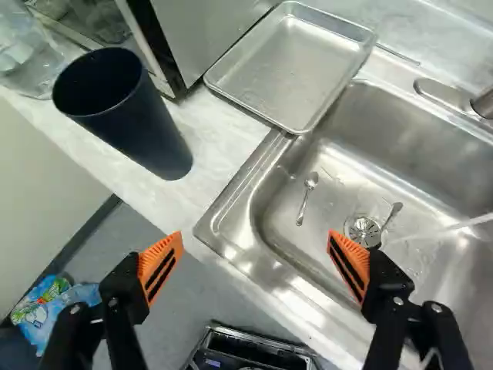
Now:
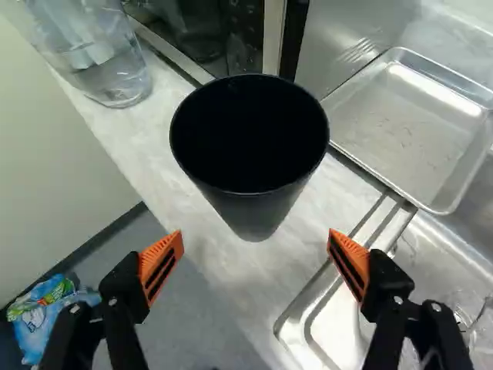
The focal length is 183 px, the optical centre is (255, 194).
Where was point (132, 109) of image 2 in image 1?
hidden
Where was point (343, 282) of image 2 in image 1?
[241, 194]
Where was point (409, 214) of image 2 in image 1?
[290, 140]
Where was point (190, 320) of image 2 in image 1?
[182, 286]
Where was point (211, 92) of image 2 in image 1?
[80, 66]
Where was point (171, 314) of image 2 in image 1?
[164, 285]
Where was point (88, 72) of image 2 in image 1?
[17, 72]
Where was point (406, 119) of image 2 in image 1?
[293, 66]
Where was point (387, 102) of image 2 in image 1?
[279, 54]
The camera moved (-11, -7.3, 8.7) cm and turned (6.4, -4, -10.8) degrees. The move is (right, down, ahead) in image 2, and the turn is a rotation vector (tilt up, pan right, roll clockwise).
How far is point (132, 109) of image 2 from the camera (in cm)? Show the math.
In image 1: hidden, so can't triangulate
Depth by eye ≈ 33.7 cm
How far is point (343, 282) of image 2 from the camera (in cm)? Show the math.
In image 1: (241, 194)
Lens distortion: small
Corrected for the turn = (241, 194) rotated by (-6.4, 4, 10.8) degrees = (252, 213)
Disparity in x = 252 - 343 = -91 px
Pixels from centre = 252 - 255 = -3 px
Depth = (focal length * move right - pixels from centre * move ahead) / disparity = (183 * (-11) - (-3) * 8.7) / (-91) = (-2013 - (-26.1)) / (-91) = -1986.9 / (-91) = 21.8 cm
